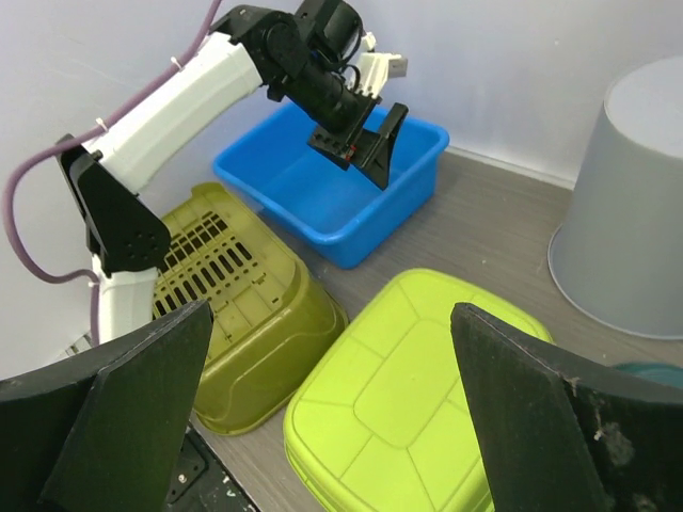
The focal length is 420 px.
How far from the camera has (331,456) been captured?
48.1 centimetres

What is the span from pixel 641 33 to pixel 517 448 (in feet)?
2.15

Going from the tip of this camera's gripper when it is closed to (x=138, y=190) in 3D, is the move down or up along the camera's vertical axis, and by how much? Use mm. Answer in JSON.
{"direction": "up", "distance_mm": 87}

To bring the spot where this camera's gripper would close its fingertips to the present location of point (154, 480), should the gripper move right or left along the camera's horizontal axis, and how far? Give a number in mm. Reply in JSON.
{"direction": "left", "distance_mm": 44}

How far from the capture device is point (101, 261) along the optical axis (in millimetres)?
433

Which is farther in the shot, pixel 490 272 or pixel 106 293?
pixel 490 272

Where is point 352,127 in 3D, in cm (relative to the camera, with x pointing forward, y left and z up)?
(54.5, -2.2, 17.4)

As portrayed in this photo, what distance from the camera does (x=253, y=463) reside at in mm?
579

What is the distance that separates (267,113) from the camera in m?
0.91

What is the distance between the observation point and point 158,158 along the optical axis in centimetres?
40.8

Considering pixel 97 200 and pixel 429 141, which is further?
pixel 429 141

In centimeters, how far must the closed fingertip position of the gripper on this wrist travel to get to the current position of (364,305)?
54.8

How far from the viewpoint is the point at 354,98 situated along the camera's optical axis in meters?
0.54

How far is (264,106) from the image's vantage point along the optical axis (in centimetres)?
89.0

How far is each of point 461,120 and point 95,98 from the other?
656 millimetres

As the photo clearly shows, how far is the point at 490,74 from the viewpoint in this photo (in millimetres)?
718

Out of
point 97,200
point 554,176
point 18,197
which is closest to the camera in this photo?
point 97,200

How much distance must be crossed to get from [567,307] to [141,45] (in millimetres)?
779

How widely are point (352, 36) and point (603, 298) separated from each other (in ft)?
1.51

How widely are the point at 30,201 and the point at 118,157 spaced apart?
390mm

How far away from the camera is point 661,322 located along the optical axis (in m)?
0.52

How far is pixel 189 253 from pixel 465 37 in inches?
22.94

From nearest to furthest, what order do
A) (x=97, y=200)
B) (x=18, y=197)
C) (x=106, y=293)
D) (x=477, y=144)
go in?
(x=97, y=200), (x=106, y=293), (x=18, y=197), (x=477, y=144)

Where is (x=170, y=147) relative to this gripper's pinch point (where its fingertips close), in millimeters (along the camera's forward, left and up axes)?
(262, 161, 130)

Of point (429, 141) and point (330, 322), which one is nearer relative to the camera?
point (330, 322)

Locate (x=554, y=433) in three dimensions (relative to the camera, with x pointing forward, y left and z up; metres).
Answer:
(0.080, -0.042, -0.033)

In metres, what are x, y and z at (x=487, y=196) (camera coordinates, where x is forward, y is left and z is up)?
(0.769, -0.278, 0.118)
